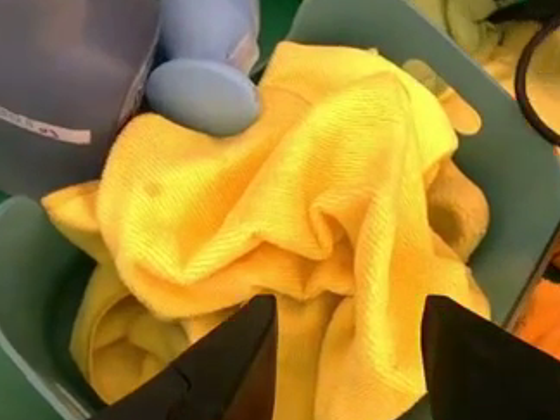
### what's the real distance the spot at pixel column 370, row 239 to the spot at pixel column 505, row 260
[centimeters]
14.6

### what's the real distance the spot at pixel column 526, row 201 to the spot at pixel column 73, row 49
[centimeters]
25.7

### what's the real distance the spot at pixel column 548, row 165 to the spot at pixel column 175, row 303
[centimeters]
22.4

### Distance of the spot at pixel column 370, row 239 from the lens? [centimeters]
21.7

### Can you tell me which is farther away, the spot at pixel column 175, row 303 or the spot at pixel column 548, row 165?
spot at pixel column 548, row 165

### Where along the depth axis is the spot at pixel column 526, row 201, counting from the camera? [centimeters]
32.8

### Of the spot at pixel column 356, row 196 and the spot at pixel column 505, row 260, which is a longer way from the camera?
spot at pixel column 505, row 260

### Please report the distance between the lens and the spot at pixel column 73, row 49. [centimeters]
22.7

